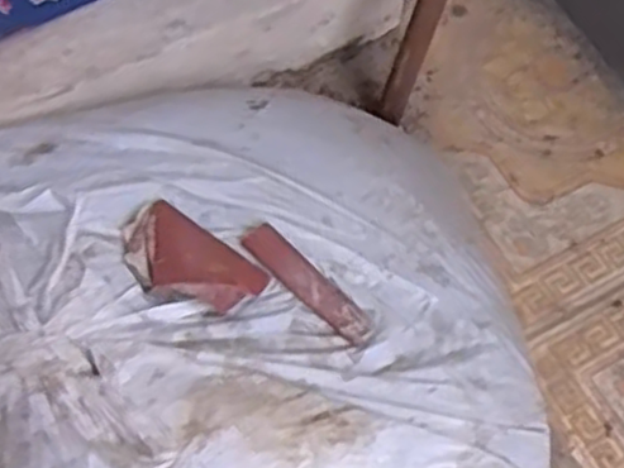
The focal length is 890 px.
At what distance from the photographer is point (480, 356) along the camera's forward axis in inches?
21.52

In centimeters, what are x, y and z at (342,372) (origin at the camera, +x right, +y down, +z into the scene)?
(1.9, 8.5, 54.7)

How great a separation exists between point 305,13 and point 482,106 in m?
0.178

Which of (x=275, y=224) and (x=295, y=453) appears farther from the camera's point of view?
(x=275, y=224)

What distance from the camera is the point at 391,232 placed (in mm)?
589

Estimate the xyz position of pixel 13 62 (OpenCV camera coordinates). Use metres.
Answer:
(-0.223, -0.128, 0.674)

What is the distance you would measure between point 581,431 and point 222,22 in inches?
16.17

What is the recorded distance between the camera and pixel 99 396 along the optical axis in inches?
20.77

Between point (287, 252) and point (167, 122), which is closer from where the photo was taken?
point (287, 252)

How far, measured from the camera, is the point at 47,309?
1.833 feet

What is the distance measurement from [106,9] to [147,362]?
0.303 metres

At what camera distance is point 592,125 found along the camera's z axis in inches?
30.31

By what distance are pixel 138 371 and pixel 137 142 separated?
0.171 m

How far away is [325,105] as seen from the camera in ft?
2.199

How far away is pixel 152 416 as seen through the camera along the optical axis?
52.2 centimetres

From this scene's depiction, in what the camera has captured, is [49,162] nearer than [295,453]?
No

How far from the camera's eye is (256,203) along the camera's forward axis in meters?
0.600

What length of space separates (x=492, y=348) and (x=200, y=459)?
0.190 metres

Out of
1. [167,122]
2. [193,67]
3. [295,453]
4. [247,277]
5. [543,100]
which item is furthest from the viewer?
[543,100]

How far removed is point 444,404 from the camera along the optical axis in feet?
1.759

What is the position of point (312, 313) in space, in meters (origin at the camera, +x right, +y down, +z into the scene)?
(0.000, 0.050, 0.565)

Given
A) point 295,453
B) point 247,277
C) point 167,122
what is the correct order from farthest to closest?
1. point 167,122
2. point 247,277
3. point 295,453

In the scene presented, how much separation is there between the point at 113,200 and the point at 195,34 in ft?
0.557
